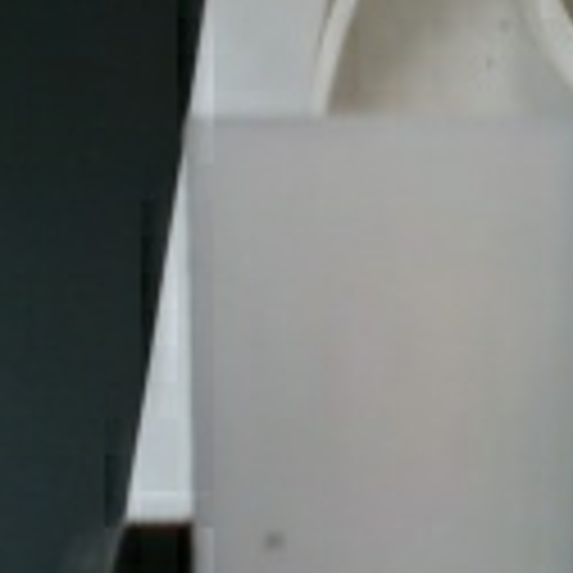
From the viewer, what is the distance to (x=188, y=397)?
133 mm

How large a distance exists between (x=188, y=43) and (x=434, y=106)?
54mm

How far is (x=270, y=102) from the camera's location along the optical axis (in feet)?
0.406

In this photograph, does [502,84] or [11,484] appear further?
[11,484]

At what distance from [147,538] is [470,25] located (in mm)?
86

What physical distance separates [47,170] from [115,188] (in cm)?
1.6

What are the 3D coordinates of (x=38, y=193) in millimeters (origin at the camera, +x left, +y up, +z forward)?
(55, 12, 165)

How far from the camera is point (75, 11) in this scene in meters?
0.157

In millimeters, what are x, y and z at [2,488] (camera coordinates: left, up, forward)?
(67, -27, 177)

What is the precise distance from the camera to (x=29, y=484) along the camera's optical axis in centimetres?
17.6

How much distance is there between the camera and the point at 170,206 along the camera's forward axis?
0.528 ft

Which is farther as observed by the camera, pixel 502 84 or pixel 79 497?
pixel 79 497

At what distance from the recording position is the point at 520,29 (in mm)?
135

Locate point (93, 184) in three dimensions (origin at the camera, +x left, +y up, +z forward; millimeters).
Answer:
(43, 13, 163)

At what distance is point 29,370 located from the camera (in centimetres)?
17.2

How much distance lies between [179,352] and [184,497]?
0.016m

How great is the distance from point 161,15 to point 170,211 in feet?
0.080

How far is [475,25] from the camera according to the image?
0.136 m

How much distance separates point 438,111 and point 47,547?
0.357 ft

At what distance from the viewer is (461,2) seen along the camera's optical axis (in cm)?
13.5
